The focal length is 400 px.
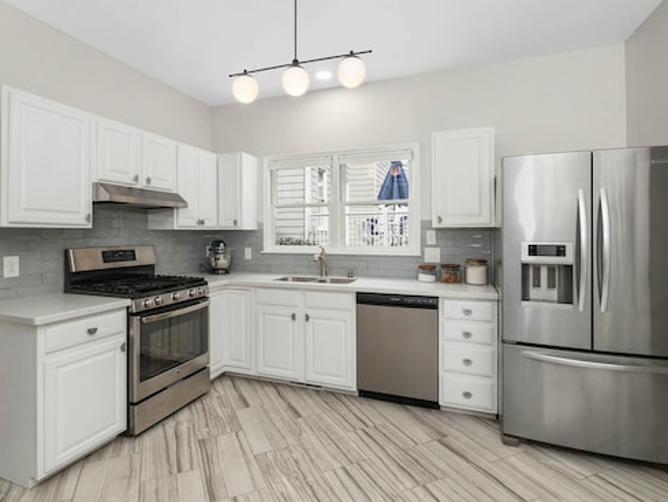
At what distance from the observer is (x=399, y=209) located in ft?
12.4

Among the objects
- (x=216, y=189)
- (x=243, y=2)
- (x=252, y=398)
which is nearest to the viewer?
(x=243, y=2)

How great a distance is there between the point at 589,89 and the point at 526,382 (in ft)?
7.61

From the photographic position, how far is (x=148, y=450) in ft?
7.77

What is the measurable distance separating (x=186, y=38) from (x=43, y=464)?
282 cm

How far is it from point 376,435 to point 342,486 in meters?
0.58

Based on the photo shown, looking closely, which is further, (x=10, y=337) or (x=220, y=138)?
(x=220, y=138)

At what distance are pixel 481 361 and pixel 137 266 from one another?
9.17ft

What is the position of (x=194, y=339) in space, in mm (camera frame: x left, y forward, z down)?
(1085, 3035, 685)

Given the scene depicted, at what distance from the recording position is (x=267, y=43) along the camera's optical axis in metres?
2.93

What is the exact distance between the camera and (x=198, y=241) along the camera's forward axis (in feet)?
13.7

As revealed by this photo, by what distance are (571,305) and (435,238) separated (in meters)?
1.33

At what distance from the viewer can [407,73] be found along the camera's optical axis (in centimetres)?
356

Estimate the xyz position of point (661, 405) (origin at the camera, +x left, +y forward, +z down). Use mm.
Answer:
(-1782, 2290, 840)

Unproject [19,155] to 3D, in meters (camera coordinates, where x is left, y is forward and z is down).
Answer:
(1.74, 2.09, -0.53)

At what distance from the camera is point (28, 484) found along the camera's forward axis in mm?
1989

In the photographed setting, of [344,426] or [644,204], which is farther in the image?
[344,426]

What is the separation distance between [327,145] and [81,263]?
7.86ft

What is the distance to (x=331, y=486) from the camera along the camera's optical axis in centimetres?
211

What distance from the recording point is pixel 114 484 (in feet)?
6.71

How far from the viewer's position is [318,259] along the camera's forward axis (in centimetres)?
385

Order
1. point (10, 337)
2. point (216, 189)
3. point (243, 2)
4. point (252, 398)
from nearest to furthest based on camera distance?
point (10, 337) → point (243, 2) → point (252, 398) → point (216, 189)
